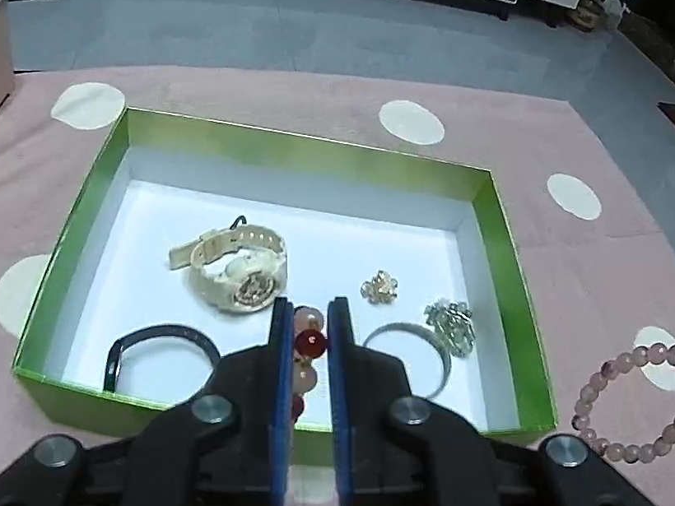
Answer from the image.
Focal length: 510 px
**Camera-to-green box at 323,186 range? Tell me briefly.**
Roughly 38.0 centimetres from the viewpoint.

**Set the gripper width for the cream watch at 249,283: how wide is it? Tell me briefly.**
Approximately 6.9 centimetres.

